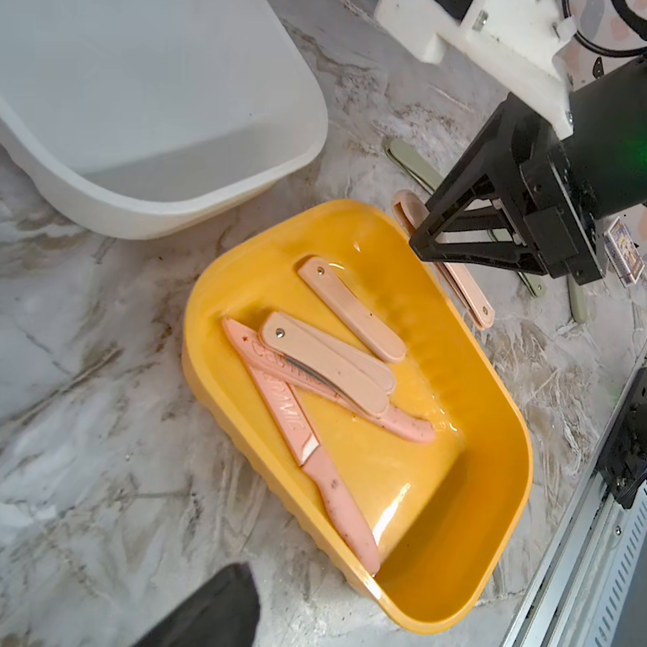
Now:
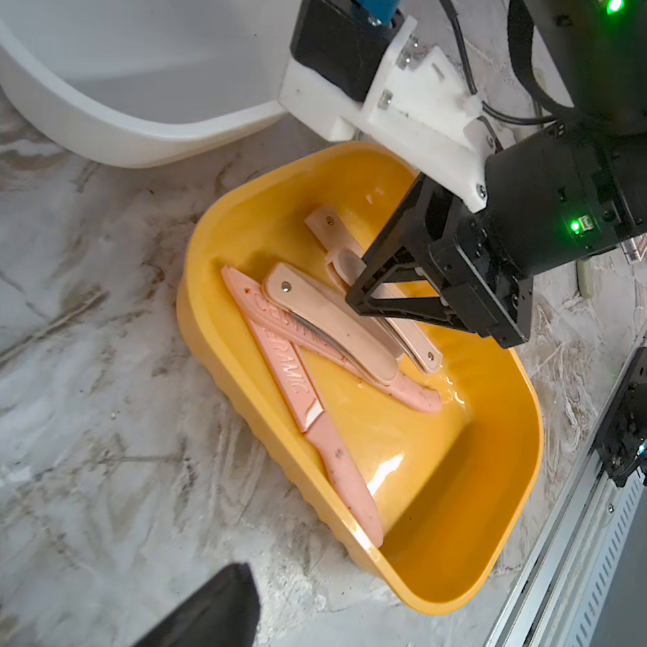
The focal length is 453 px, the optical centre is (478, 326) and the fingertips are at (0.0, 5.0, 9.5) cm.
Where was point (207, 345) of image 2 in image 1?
[205, 391]
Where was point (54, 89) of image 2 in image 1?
[68, 180]
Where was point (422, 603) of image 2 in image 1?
[414, 623]
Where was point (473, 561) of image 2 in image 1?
[467, 581]
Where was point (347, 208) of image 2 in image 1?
[337, 258]
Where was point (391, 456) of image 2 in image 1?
[394, 486]
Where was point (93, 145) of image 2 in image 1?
[109, 223]
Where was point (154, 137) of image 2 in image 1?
[158, 213]
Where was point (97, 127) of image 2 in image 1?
[109, 209]
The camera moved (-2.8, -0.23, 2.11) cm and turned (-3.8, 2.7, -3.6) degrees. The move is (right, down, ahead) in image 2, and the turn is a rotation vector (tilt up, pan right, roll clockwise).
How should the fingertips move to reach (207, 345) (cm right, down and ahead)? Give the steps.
Match in image 1: (205, 391)
Lens distortion: small
With the camera's turn undone = (205, 391) rotated by (3.8, -2.7, 3.6) degrees = (174, 344)
Disparity in x = 174 - 207 = -33 px
Pixels from centre = 174 - 478 = -304 px
Depth = (focal length × move right - pixels from centre × move ahead) / disparity = (453 × (-2.8) - (-304) × 2.11) / (-33) = (-1268.4 - (-641.44)) / (-33) = -626.96 / (-33) = 19.0 cm
Right of the camera = (x - centre x) × depth / focal length = (207 - 478) × 19.0 / 453 = -11.4 cm
Down from the camera = (y - centre y) × depth / focal length = (345 - 326) × 19.0 / 453 = 0.8 cm
From the fingertips = (right, down, depth) - fingertips = (-11.4, 0.8, 19.0) - (0.0, 5.0, 9.5) = (-11.4, -4.2, 9.5) cm
Between the fingers? no
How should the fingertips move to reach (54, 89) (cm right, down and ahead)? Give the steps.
Match in image 1: (68, 180)
Lens distortion: small, but non-square pixels can throw off triangulation
Depth ≈ 16.1 cm
Right of the camera ≈ -15.1 cm
Down from the camera ≈ -7.9 cm
From the fingertips = (right, down, depth) - fingertips = (-15.1, -7.9, 16.1) - (0.0, 5.0, 9.5) = (-15.1, -12.9, 6.6) cm
Between the fingers? no
